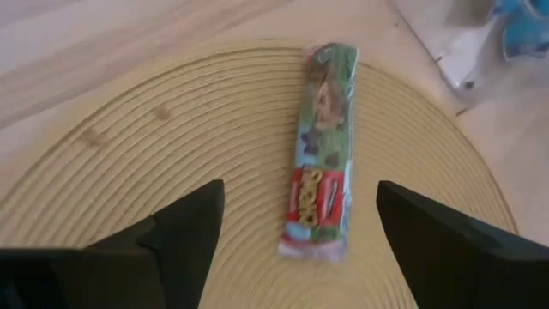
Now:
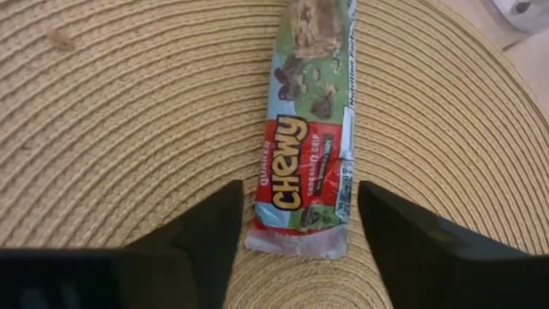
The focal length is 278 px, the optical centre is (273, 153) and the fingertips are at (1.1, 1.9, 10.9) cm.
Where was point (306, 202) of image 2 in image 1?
[321, 222]
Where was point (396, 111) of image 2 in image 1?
[381, 158]
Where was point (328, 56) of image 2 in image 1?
[336, 127]
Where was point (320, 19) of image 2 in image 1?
[331, 103]
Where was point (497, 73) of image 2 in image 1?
[452, 131]
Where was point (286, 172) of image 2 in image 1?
[308, 202]
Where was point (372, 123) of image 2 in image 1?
[365, 169]
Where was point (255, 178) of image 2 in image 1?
[284, 206]
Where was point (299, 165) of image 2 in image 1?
[317, 198]
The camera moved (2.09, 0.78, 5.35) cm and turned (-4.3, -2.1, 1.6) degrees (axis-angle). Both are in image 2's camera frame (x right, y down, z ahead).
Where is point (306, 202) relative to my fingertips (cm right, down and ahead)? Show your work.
In image 1: (321, 222)
Lens distortion: small
Corrected for the turn = (321, 222) rotated by (4.3, 2.1, -1.6) degrees = (332, 199)
Disparity in x = 332 - 306 = 26 px
Pixels from centre = 332 - 273 = 59 px
Depth = (focal length * move right - pixels from centre * move ahead) / disparity = (278 * 2.09 - 59 * 5.35) / 26 = (581.02 - 315.65) / 26 = 265.37 / 26 = 10.2 cm
Right of the camera = (x - centre x) * depth / focal length = (306 - 273) * 10.2 / 278 = 1.2 cm
Down from the camera = (y - centre y) * depth / focal length = (202 - 153) * 10.2 / 278 = 1.8 cm
Offset = (right, down, depth) - fingertips = (1.2, 1.8, 10.2) - (1.1, 1.9, 10.9) = (0.1, -0.1, -0.7) cm
Would the fingertips close on that exact spot? yes
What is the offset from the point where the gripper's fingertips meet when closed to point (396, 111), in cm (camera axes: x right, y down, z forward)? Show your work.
In image 1: (381, 158)
Lens distortion: small
Corrected for the turn = (381, 158) rotated by (4.3, 2.1, -1.6) degrees = (393, 134)
Disparity in y = 134 - 111 = 23 px
Pixels from centre = 134 - 153 = -19 px
Depth = (focal length * move down - pixels from centre * move ahead) / disparity = (278 * 0.78 - (-19) * 5.35) / 23 = (216.84 - (-101.65)) / 23 = 318.49 / 23 = 13.8 cm
Right of the camera = (x - centre x) * depth / focal length = (396 - 273) * 13.8 / 278 = 6.1 cm
Down from the camera = (y - centre y) * depth / focal length = (111 - 153) * 13.8 / 278 = -2.1 cm
Offset = (right, down, depth) - fingertips = (6.1, -2.1, 13.8) - (1.1, 1.9, 10.9) = (5.0, -4.0, 2.9) cm
Would the fingertips close on that exact spot? no
